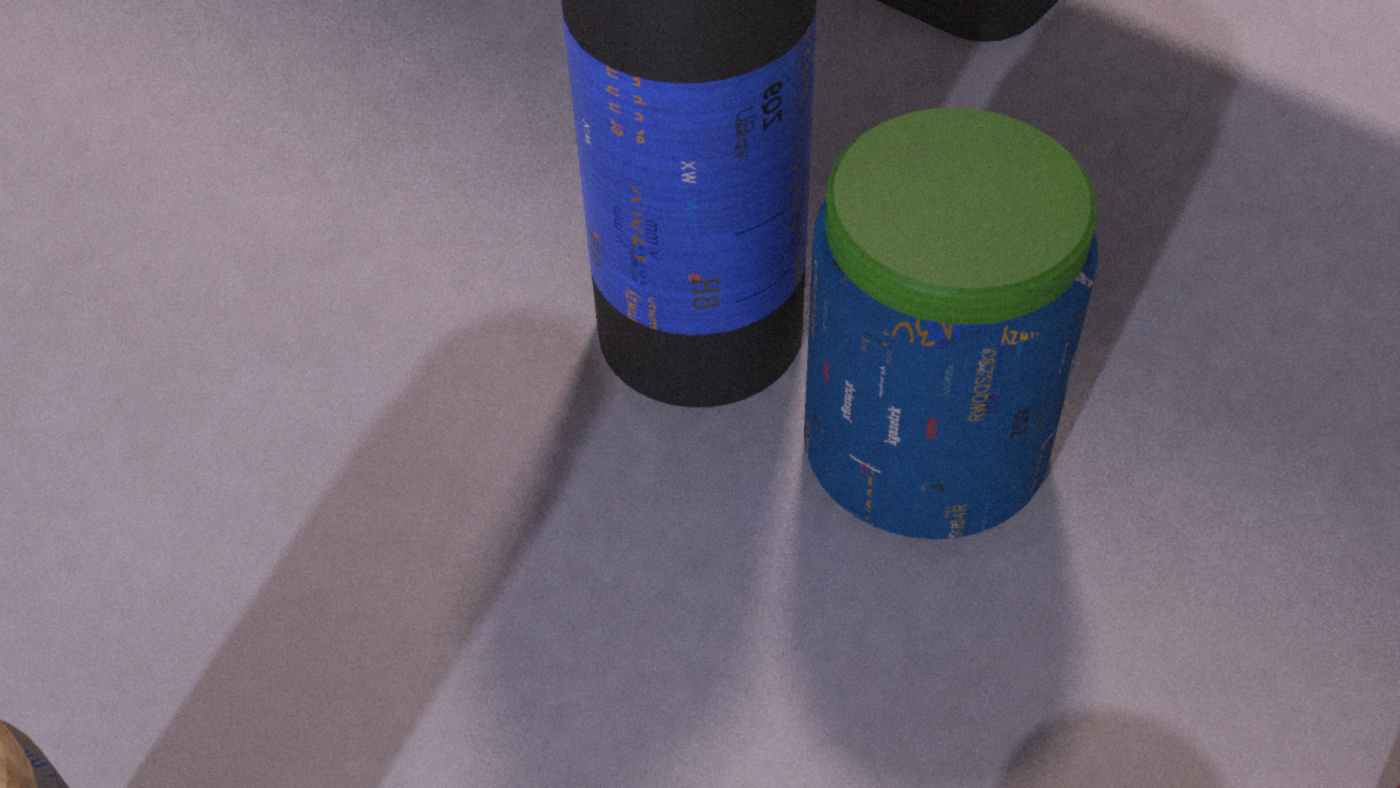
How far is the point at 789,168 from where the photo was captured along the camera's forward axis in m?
0.510

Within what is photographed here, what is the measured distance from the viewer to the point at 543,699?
1.675 ft

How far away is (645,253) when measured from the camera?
52.4cm

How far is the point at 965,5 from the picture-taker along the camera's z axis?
0.702 metres

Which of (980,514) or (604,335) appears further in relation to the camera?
(604,335)

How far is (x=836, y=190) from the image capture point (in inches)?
18.66

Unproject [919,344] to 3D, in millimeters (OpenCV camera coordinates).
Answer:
(62, -14, 463)

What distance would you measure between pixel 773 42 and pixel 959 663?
0.202m

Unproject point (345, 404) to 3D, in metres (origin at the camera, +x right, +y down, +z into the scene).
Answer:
(-0.127, 0.004, 0.586)

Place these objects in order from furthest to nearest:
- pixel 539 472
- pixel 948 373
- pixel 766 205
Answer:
1. pixel 539 472
2. pixel 766 205
3. pixel 948 373

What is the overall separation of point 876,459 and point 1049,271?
0.299ft

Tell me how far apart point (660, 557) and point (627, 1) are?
18.9 cm

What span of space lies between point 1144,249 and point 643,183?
22.6 centimetres

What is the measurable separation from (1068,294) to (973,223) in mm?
35

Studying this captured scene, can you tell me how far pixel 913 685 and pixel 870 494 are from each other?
62 millimetres

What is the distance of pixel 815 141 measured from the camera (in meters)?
0.666

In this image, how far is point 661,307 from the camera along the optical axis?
542 mm

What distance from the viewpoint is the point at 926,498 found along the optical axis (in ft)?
1.705

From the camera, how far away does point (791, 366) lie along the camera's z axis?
592 mm

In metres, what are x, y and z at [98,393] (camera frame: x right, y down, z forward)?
(-0.218, 0.000, 0.592)

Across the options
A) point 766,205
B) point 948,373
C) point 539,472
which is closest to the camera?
point 948,373

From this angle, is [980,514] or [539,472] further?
[539,472]
